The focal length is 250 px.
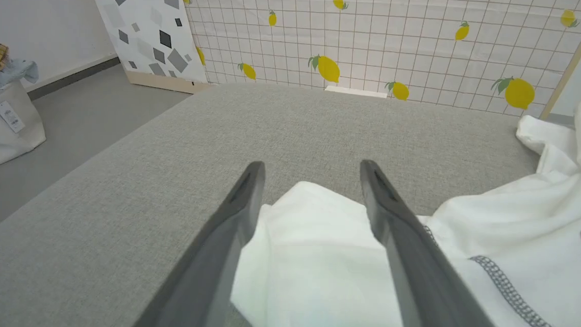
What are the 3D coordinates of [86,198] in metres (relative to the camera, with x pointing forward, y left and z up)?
(0.252, 0.200, -0.034)

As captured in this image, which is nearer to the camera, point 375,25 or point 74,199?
point 74,199

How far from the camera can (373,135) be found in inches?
10.96

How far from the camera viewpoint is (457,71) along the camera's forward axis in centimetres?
71.8

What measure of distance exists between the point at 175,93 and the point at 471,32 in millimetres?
1255

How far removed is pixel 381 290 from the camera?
150 mm

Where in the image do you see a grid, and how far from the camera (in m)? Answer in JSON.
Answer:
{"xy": [386, 27], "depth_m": 0.723}

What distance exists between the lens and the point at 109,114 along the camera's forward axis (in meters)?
1.17

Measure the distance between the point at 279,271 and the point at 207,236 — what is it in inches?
4.15

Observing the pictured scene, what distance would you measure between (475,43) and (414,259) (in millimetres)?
848

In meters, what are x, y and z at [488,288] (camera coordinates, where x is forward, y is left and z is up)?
(0.138, -0.115, -0.073)

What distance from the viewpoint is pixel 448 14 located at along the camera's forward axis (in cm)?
64.1

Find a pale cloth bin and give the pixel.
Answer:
(3, 129)

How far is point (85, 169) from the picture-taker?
29.2cm

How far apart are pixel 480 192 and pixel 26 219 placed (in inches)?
16.62

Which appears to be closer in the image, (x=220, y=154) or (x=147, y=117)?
(x=220, y=154)

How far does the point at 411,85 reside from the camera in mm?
800

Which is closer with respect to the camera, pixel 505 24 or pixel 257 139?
pixel 257 139

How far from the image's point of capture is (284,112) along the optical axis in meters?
0.34
